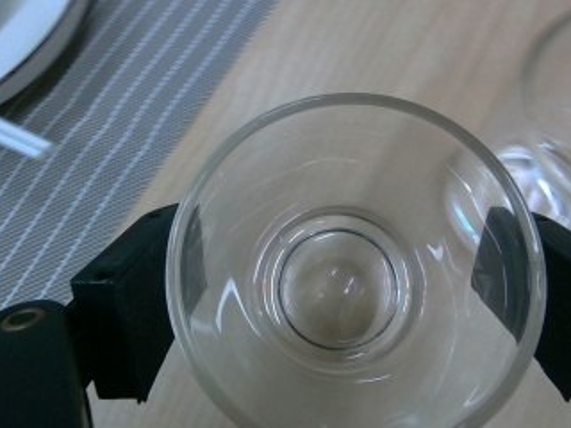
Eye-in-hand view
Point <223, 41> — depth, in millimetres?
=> Point <223, 41> sits about 213 mm away.
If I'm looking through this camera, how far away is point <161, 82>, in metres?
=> It's about 0.210 m away.
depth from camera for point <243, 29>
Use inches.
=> I'd say 8.4 in.
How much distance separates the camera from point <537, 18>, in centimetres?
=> 20.0 cm, roughly.
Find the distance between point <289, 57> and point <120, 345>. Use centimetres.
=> Straight line: 17.7 cm.
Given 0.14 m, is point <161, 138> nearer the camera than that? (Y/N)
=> N
